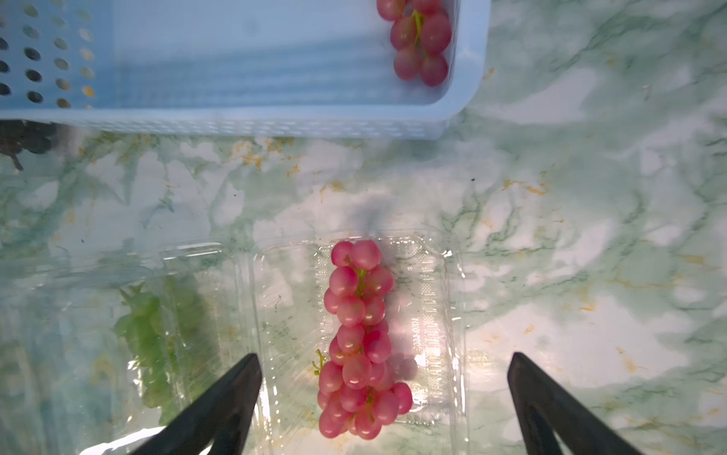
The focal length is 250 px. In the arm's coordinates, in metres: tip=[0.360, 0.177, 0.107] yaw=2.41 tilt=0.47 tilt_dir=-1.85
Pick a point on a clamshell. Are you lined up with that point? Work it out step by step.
Clamshell: at (436, 315)
Where the gripper would land: (407, 288)
Gap right in the picture ≈ 0.022 m
Gap up in the picture ≈ -0.018 m
Picture right, in the arm's axes = (cos(yaw), sin(yaw)) = (cos(2.41), sin(2.41)) = (-0.744, 0.668)
Picture up, in the arm's axes = (-sin(yaw), cos(yaw)) = (-0.668, -0.744)
Move = gap right * picture right + gap up * picture up = 0.022 * (-0.744, 0.668) + (-0.018) * (-0.668, -0.744) = (-0.004, 0.028) m
Goal = tip + move = (0.360, 0.177) + (-0.004, 0.028) = (0.356, 0.205) m
Length of the move = sqrt((-0.004)^2 + 0.028^2) = 0.028 m
Lined up (within 0.02 m)? 0.028 >= 0.02, so no
